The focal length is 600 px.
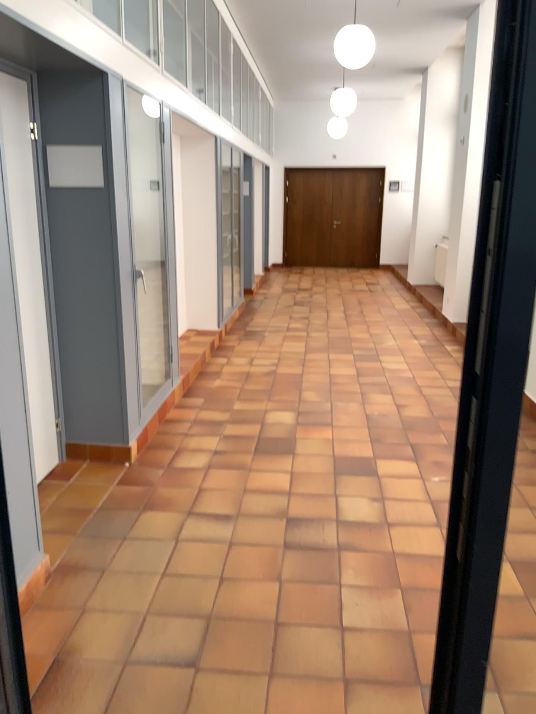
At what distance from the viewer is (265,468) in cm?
352

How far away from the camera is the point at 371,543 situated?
277cm

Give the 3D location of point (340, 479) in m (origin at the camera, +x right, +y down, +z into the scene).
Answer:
(0.42, 0.74, 3.40)

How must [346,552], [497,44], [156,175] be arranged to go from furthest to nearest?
[156,175], [346,552], [497,44]

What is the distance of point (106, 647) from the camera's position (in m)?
2.11

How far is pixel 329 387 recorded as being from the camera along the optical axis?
4.99 meters

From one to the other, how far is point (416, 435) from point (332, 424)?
58 centimetres

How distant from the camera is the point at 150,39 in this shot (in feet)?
14.2

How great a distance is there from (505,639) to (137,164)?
11.2 ft

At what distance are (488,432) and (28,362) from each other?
2.18 metres

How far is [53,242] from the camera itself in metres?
3.33

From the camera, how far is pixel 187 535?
9.26ft

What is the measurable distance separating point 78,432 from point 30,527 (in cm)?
188

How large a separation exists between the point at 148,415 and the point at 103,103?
83.2 inches

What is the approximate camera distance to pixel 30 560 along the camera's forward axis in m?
1.66

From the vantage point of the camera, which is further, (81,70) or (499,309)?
(81,70)

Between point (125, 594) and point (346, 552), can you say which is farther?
point (346, 552)

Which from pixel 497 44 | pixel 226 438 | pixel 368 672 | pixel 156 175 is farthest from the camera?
pixel 156 175

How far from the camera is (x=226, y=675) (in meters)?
2.00

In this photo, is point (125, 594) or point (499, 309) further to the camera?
point (125, 594)

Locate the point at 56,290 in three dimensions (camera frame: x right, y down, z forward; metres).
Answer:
(-1.20, -0.34, 3.40)

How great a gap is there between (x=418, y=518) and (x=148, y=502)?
139 cm

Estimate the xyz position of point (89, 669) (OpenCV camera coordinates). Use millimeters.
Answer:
(-598, 1080, 2010)
